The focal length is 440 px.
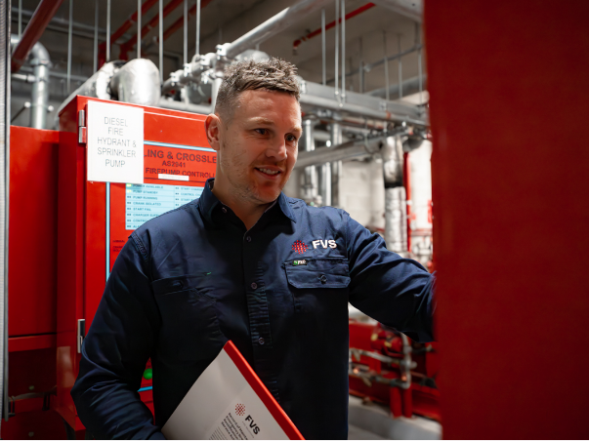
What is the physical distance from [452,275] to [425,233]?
15.1 feet

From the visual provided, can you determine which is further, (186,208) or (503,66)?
(186,208)

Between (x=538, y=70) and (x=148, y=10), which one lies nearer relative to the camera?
(x=538, y=70)

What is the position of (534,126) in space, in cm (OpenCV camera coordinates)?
(16, -6, 30)

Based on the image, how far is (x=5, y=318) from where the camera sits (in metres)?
1.57

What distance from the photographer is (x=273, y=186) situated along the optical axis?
3.45 ft

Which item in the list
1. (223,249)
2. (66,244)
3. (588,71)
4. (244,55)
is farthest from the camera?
(244,55)

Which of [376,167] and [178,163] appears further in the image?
[376,167]

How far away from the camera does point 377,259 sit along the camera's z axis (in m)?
1.10

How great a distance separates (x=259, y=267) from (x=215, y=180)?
0.97 feet

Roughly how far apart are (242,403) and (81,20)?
13.1 ft

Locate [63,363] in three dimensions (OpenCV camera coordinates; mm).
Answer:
(-843, 521, 1625)

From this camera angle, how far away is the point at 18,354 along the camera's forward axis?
185 cm

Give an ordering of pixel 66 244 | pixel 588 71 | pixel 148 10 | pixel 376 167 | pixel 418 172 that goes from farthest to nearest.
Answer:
pixel 376 167 > pixel 418 172 > pixel 148 10 > pixel 66 244 > pixel 588 71

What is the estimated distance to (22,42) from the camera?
2.66 m

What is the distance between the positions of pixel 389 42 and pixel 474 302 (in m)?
4.56

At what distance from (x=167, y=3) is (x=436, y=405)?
3.87 m

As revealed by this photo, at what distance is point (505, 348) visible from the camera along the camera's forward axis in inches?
11.9

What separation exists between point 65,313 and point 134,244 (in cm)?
77

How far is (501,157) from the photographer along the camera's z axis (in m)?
0.31

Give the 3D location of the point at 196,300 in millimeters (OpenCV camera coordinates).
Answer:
(-216, 176, 981)

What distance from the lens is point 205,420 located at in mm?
746

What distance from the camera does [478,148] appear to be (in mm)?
319
